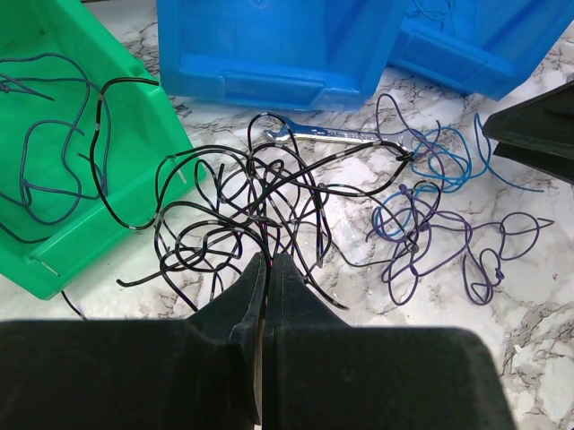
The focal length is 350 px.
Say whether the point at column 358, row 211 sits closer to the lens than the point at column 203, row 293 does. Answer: No
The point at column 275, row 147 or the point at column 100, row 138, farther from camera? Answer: The point at column 275, row 147
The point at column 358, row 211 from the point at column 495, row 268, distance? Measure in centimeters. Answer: Roughly 13.6 cm
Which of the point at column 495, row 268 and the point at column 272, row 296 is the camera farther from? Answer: The point at column 495, row 268
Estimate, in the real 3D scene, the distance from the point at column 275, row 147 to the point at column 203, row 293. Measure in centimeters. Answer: Roughly 12.9 cm
